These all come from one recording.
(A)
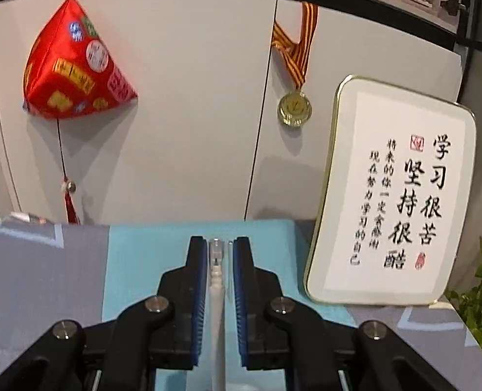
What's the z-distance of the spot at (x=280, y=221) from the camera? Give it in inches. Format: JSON {"answer_in": 16}
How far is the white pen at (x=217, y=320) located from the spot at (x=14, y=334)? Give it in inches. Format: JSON {"answer_in": 9}
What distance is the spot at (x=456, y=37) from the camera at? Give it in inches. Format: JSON {"answer_in": 21}
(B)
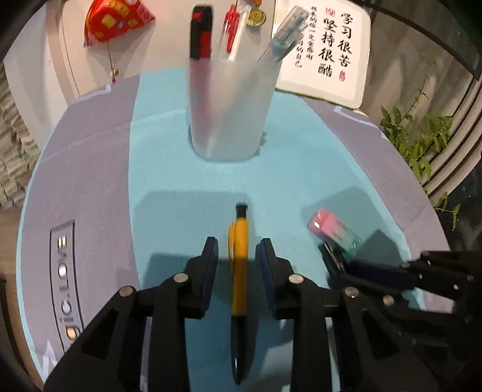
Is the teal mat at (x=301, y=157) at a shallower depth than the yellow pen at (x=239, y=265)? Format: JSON {"answer": false}
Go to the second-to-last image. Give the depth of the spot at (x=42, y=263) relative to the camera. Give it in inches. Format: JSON {"answer_in": 11}
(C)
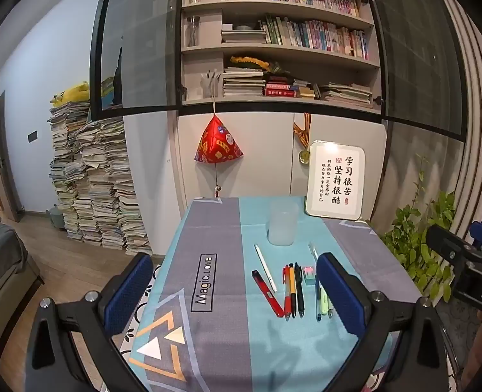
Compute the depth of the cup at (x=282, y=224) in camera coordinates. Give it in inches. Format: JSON {"answer_in": 17}
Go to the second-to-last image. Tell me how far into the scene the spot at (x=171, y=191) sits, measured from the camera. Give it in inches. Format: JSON {"answer_in": 6}
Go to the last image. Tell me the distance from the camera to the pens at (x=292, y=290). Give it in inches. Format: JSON {"answer_in": 13}
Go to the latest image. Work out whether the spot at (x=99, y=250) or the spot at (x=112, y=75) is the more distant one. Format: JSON {"answer": "spot at (x=99, y=250)"}
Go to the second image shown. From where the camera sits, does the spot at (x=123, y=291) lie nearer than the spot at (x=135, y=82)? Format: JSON {"answer": true}
